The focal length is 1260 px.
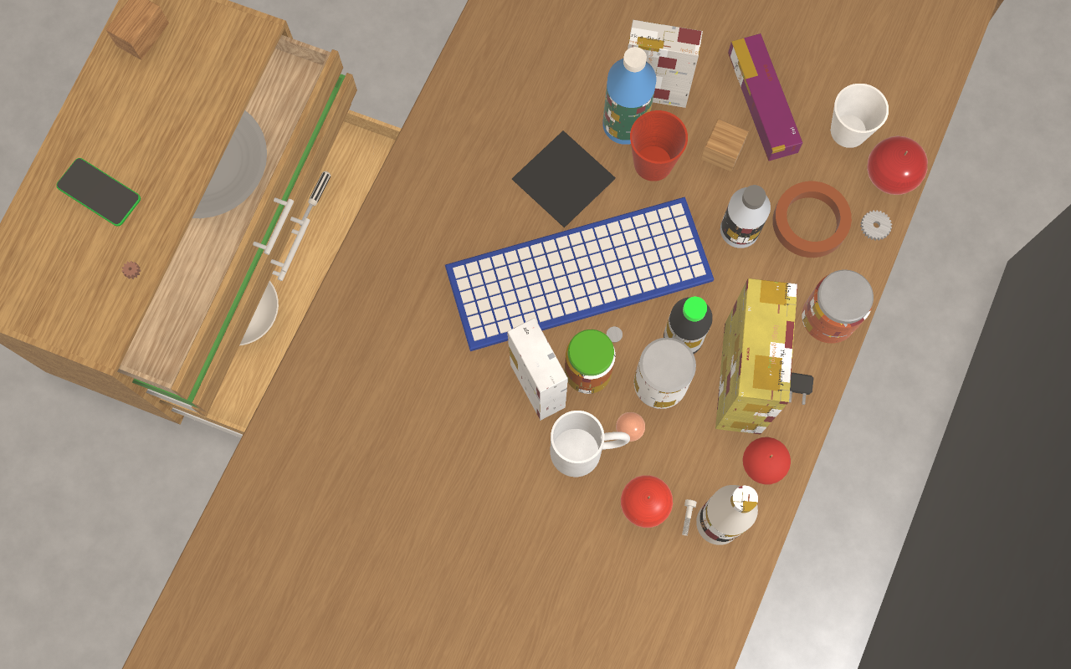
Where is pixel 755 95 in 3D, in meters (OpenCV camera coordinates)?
(0.319, -0.346, 1.824)

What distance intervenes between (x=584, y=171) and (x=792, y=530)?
1.095 meters

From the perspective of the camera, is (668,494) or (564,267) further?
(564,267)

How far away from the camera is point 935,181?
2.795 metres

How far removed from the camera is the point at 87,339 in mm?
2253

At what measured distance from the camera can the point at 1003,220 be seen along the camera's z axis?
2.770 m

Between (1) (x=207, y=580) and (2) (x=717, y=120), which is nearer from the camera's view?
(1) (x=207, y=580)

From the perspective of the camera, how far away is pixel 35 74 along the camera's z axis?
287.4 centimetres

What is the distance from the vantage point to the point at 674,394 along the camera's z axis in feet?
5.426

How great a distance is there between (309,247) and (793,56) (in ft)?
3.874

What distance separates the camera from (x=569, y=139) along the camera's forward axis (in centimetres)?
184.3

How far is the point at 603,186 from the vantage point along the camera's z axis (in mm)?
1823

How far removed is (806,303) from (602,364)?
0.318 metres

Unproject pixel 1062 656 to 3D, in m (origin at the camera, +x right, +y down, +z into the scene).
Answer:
(0.640, 0.392, 1.532)

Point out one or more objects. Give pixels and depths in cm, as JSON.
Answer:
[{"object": "bottle", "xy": [727, 514], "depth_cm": 152.8}]

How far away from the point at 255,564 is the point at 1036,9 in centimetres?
222.5

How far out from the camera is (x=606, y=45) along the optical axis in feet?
6.193

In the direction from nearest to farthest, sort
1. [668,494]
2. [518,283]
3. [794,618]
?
[668,494], [518,283], [794,618]
